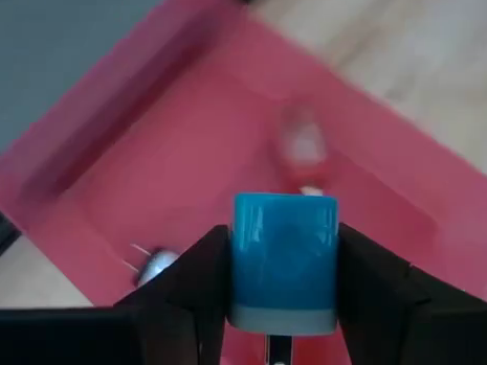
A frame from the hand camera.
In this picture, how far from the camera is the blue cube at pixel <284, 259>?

8.2 centimeters

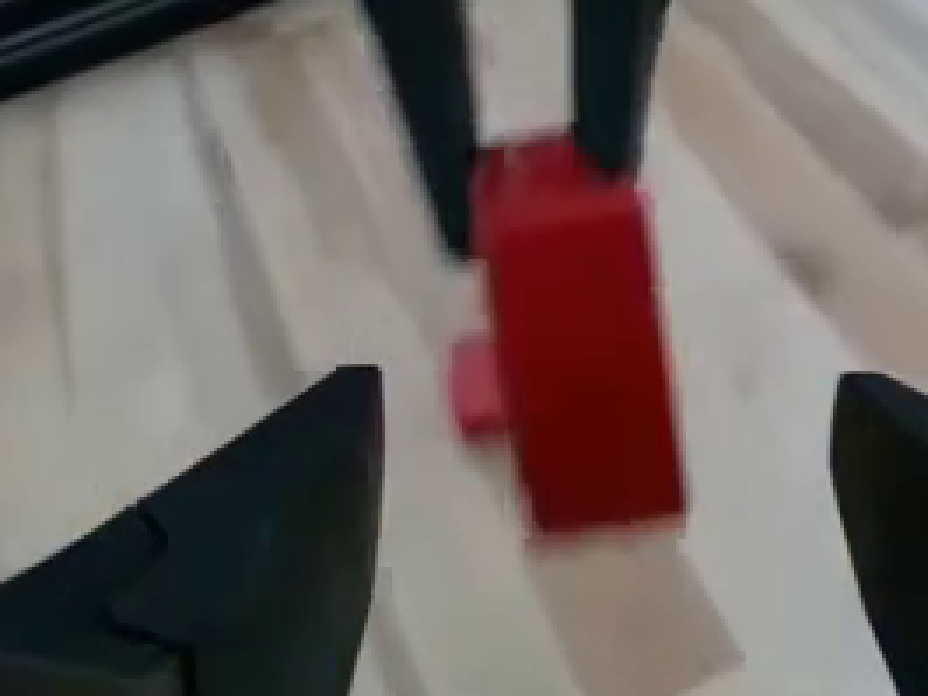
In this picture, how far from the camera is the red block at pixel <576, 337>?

15.1 centimeters

